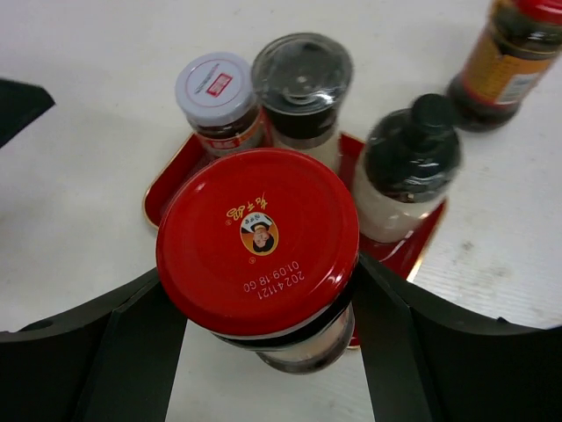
1. Give a pixel on a black cap, and its distance along the optical axis in centimeters. Don't guess: give "N/A" if it isn't shown.
[409, 163], 19.9cm
2. Does the gap between the lens and the spot at [118, 236] exceed 51cm?
No
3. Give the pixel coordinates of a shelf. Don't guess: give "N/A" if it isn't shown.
N/A
4. Between the spot at [122, 207] and the spot at [156, 86], how far is it? Measure in centimeters. Just the number.
14.7
5. Find a red-capped jar and give the pixel. Don't guess: give "N/A" if it isn't shown.
[259, 237]
6. Is there a red tray in this image?
Yes
